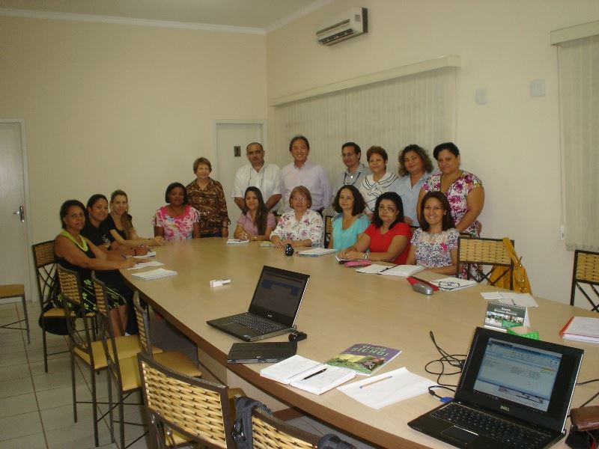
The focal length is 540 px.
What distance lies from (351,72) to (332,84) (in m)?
0.25

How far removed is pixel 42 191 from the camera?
6594mm

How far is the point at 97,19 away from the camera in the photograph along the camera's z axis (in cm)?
674

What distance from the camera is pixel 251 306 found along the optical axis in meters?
2.57

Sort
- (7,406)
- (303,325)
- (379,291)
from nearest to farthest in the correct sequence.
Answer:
(303,325), (379,291), (7,406)

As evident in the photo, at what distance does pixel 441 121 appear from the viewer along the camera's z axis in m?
4.94

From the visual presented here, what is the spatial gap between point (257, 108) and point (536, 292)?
4834 mm

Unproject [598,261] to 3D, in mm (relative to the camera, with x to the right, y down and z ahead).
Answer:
(1660, 206, 3014)

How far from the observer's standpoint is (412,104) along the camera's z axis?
5.25 meters

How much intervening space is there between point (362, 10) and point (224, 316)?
4.30 meters

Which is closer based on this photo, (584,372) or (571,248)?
(584,372)

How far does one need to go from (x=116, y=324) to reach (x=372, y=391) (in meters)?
2.76

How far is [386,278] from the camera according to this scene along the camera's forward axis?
331cm

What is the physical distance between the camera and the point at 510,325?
88.2 inches

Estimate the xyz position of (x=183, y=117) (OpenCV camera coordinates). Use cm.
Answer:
(-157, -145, 736)

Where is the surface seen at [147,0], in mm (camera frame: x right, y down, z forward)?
(-1749, -2574, 6230)

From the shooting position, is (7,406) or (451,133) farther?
(451,133)

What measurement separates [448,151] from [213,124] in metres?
3.95

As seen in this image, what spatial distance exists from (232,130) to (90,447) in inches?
213

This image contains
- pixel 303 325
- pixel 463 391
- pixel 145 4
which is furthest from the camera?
pixel 145 4

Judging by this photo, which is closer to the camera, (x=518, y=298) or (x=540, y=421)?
(x=540, y=421)

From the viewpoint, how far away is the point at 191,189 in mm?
6230

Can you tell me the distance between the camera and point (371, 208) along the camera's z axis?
526cm
